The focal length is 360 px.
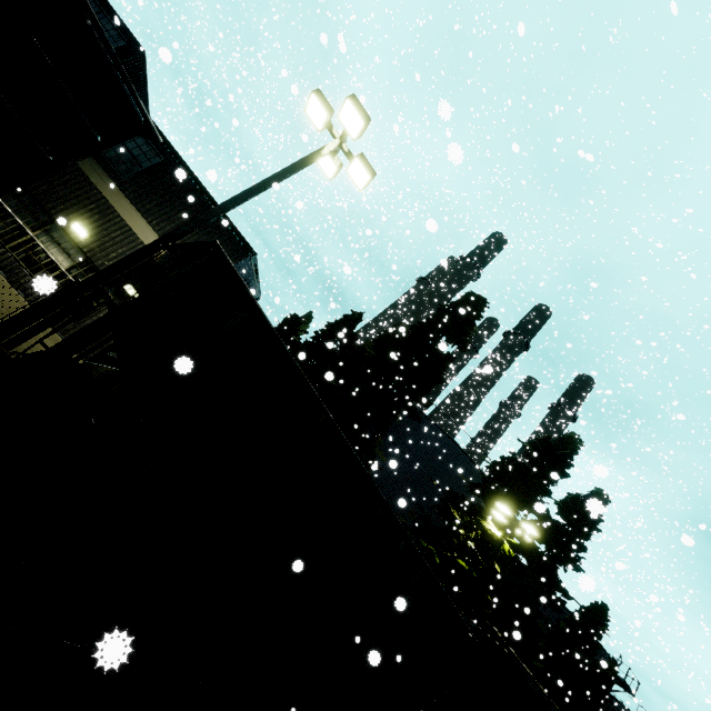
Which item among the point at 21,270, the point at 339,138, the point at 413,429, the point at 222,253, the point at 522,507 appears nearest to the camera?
the point at 222,253

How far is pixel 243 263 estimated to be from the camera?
1315 cm

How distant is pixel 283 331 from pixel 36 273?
18.0 metres

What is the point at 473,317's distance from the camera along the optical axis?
21969 millimetres

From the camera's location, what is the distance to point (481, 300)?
22625 millimetres

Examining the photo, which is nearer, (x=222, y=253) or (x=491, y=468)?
(x=222, y=253)

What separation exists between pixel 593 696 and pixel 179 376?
119 ft

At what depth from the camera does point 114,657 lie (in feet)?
6.62

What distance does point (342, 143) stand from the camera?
29.9 feet

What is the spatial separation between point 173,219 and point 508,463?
1989cm

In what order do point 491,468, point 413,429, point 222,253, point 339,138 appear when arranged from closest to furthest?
point 222,253, point 339,138, point 491,468, point 413,429

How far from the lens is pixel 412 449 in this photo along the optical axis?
78.8ft

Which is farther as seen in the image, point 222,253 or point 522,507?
point 522,507

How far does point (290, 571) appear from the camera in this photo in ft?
17.5

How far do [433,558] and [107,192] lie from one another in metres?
19.5

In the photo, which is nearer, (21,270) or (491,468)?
(21,270)

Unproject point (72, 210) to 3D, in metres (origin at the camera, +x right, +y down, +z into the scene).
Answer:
(-8.43, -4.32, 10.60)

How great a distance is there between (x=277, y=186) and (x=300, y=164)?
2790mm

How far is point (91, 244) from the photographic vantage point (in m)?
10.7

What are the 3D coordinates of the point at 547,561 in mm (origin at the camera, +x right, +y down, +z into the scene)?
(10529, 11322, 19531)

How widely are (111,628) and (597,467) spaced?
7466 mm

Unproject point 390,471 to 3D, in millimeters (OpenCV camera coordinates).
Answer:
(2293, 7608, 23297)

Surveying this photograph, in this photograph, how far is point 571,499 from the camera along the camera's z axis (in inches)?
861
